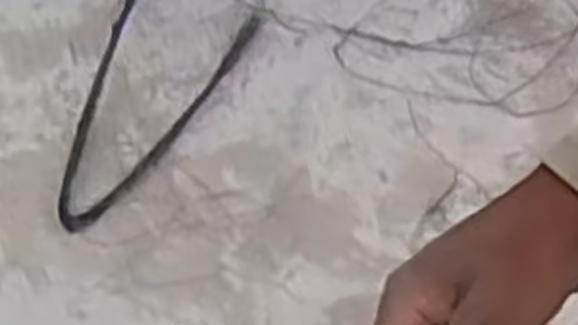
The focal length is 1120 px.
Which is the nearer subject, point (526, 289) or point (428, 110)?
point (526, 289)

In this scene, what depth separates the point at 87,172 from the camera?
5.519ft

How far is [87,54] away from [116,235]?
30.2 cm

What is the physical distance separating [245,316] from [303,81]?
0.371 m

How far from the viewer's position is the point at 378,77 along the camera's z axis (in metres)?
1.701

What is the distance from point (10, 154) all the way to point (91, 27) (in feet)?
0.789

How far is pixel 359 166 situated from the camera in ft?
5.402

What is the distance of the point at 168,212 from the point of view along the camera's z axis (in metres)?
1.631

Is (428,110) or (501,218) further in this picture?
(428,110)

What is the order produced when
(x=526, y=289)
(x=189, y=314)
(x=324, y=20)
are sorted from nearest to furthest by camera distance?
(x=526, y=289), (x=189, y=314), (x=324, y=20)

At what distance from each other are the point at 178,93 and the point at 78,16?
0.750ft

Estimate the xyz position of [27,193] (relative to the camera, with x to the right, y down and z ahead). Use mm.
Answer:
(-377, 44, 1674)

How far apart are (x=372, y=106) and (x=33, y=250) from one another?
532mm

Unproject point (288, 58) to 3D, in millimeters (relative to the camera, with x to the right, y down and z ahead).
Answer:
(-1, -160, 1725)

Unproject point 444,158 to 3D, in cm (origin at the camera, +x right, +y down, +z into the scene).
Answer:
(22.8, -0.5, 163.5)

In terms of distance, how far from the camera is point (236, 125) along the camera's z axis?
5.526 ft

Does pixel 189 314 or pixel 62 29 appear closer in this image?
pixel 189 314

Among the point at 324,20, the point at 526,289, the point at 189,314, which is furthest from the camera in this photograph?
the point at 324,20

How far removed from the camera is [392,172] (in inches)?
64.47

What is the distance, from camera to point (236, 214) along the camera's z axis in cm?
162.7

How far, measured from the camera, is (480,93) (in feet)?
5.485

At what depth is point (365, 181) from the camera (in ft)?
5.369
